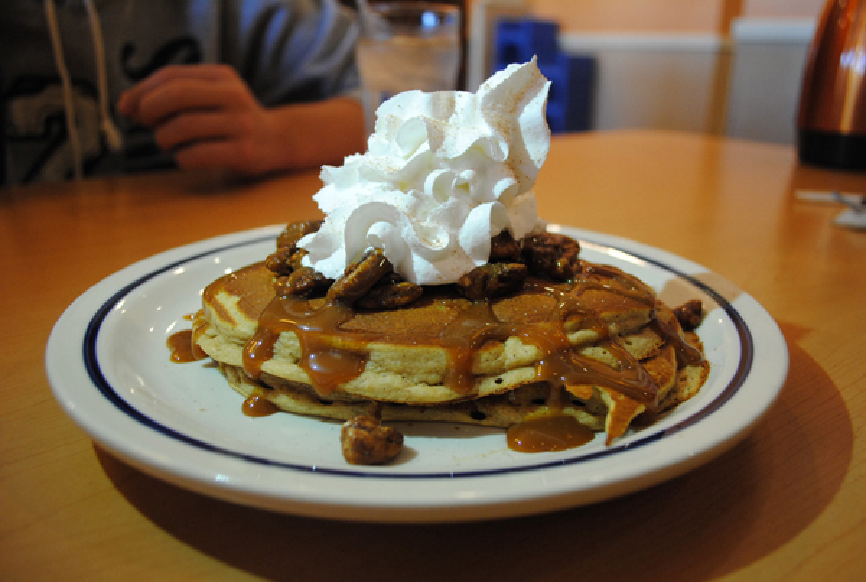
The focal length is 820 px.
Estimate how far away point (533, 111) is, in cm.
33.3
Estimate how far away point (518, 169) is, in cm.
33.3
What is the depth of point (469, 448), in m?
0.269
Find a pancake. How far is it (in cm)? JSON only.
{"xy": [453, 350], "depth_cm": 27.2}
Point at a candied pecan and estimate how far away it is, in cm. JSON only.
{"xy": [492, 280], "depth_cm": 30.2}
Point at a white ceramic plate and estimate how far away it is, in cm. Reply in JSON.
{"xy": [433, 458], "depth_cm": 26.1}
